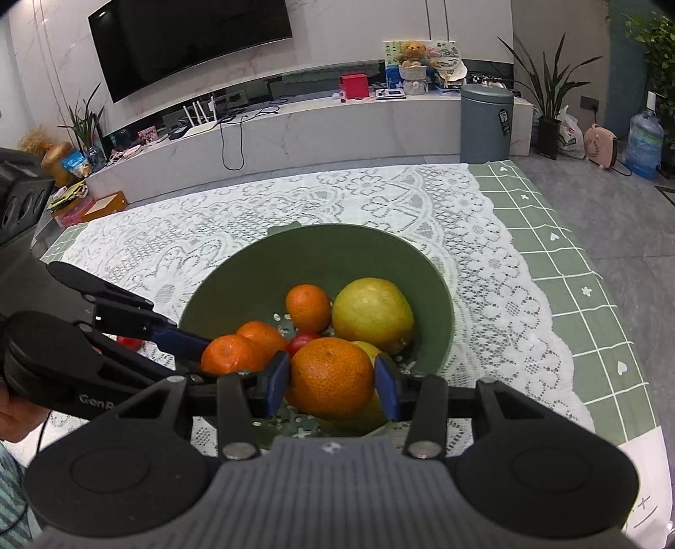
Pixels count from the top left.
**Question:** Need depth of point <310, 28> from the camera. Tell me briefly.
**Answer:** 125 cm from the camera.

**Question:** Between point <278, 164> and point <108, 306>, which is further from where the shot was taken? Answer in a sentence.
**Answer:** That would be point <278, 164>.

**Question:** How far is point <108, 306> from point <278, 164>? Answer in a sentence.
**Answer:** I get 158 cm.

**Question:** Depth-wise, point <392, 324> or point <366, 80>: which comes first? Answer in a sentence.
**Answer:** Point <392, 324> is closest.

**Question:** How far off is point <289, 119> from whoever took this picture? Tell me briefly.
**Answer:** About 141 cm.

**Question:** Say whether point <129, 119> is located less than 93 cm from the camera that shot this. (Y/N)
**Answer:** N

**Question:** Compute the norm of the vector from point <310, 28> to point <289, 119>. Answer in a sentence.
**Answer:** It comes to 55 cm.

